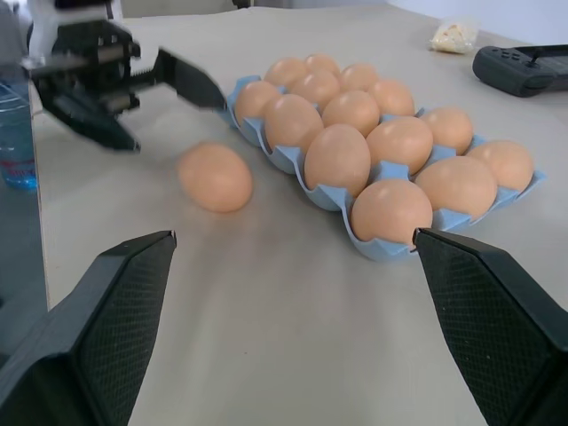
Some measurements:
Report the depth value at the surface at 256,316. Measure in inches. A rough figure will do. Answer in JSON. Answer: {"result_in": 7}
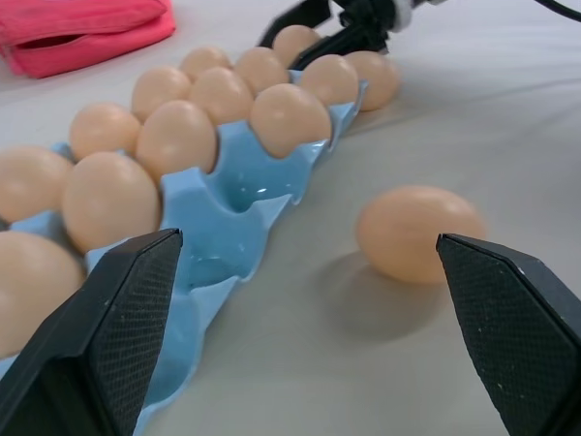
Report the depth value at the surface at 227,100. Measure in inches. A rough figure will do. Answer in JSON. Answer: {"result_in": 9}
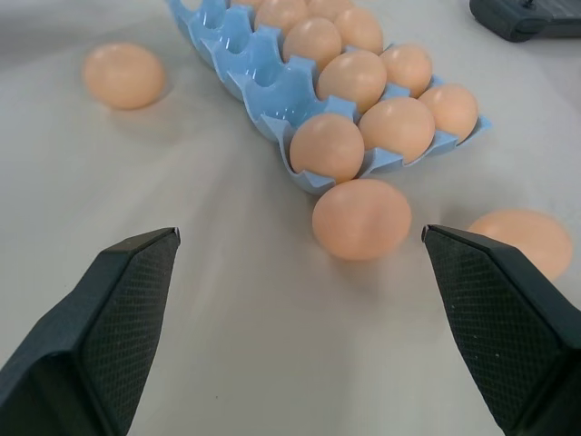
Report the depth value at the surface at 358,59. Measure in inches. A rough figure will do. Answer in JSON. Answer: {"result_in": 9}
